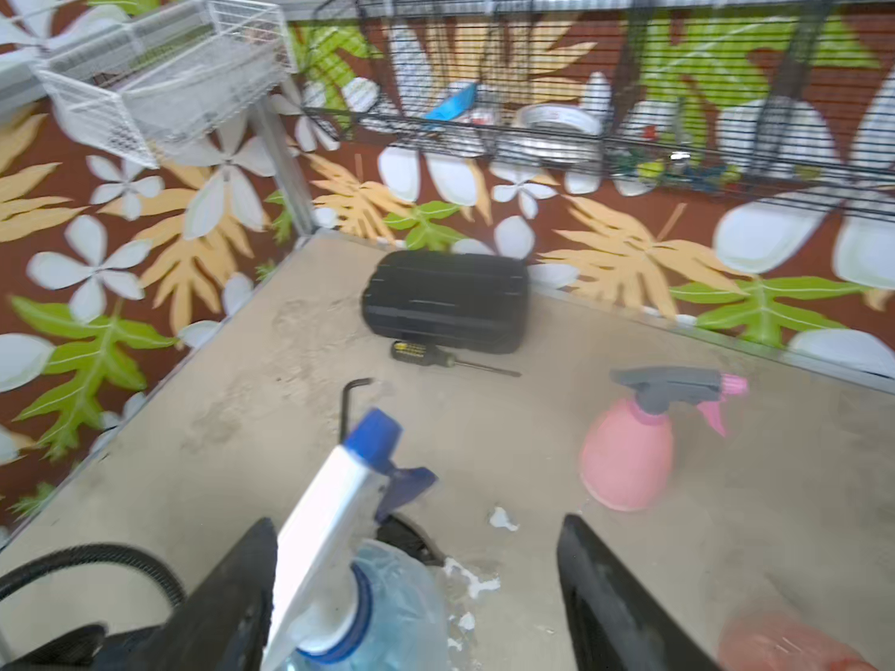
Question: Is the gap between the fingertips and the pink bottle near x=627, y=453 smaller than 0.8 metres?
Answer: Yes.

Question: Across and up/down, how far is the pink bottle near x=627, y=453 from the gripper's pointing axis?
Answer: 0.200 metres right; 0.199 metres down.

